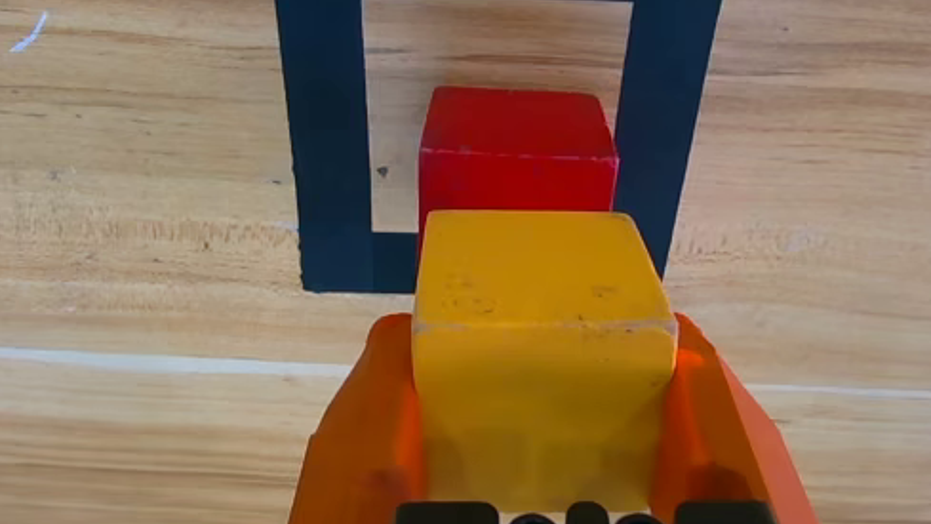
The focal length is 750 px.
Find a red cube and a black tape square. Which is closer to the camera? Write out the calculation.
Red cube: pixel (516, 151), depth ≈ 14.9 cm
Black tape square: pixel (330, 111), depth ≈ 18.5 cm
Compare the depths: 14.9 < 18.5
Closer: red cube
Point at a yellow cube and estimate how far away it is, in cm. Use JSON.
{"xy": [547, 324], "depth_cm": 11.3}
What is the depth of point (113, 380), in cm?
23.3
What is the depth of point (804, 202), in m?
0.197
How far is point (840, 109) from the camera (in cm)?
18.3
